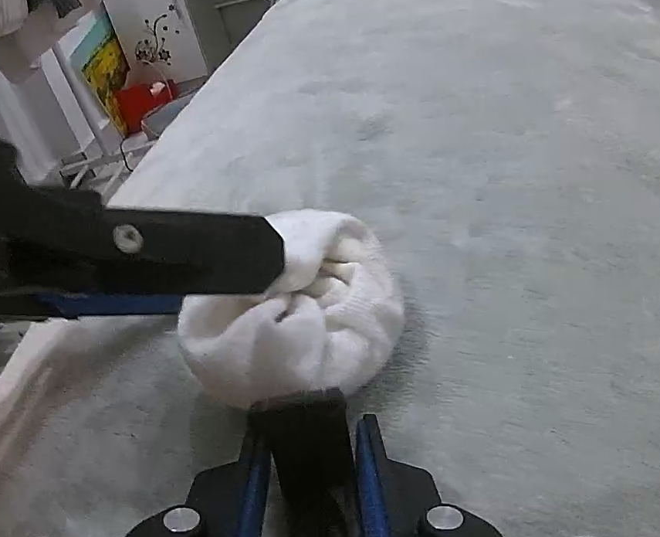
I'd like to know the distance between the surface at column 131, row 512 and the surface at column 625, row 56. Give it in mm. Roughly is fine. 433
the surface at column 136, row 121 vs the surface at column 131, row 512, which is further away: surface at column 136, row 121
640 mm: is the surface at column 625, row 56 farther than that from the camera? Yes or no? no
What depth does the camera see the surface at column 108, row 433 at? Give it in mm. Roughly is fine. 143
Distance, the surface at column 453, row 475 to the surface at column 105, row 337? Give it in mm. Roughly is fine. 143
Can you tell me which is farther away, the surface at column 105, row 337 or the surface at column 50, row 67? surface at column 50, row 67
